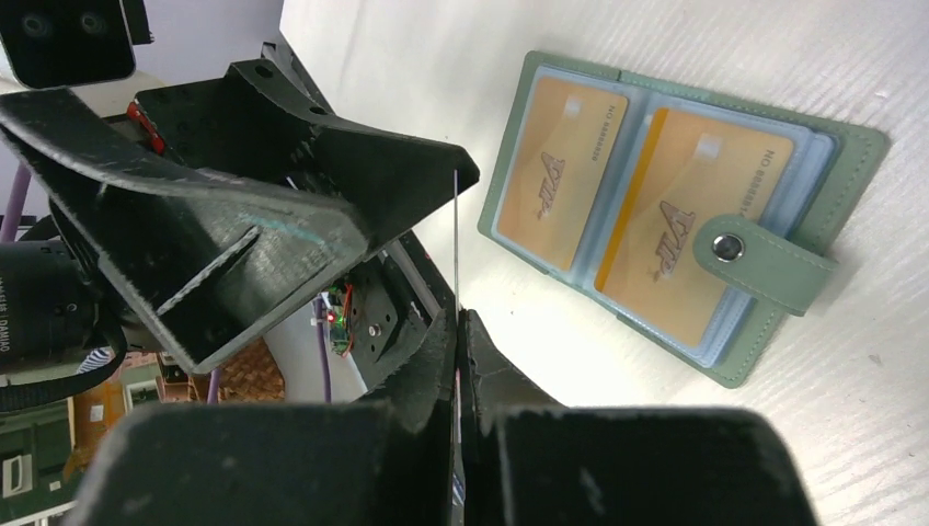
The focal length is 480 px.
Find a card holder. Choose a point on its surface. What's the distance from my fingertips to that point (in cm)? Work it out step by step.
Where the fingertips would meet: at (457, 318), depth ≈ 15.0 cm
Card holder: at (771, 266), depth ≈ 15.6 cm
Ahead = object depth − fingertip depth = 15.6 − 15.0 = 0.6 cm
Right of the fingertips ≈ 10.4 cm
Down from the fingertips ≈ -1.6 cm
Total distance = √(ahead² + right² + down²) = √(0.6² + 10.4² + (-1.6)²) = 10.5 cm
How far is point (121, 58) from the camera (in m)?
0.19
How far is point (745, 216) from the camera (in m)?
0.17
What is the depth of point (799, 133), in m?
0.16
